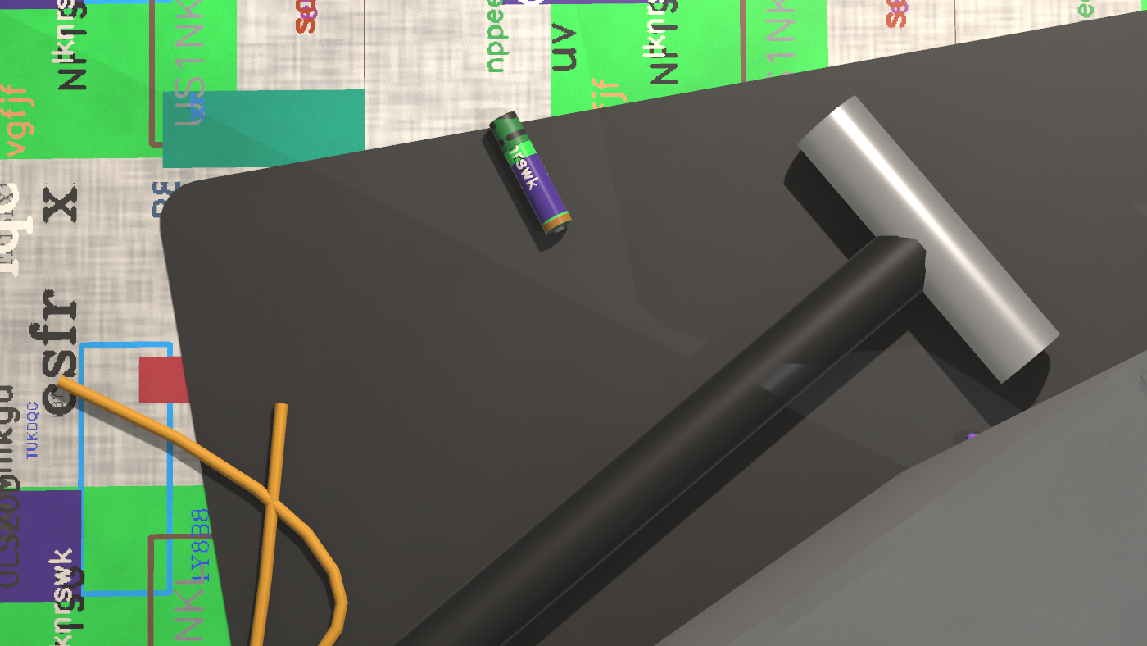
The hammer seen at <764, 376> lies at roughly 116.8 cm from the camera.
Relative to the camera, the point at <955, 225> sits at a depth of 117.5 cm.
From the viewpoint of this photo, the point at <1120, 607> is 67.1 cm away.
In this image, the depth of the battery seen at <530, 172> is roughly 119.0 cm.
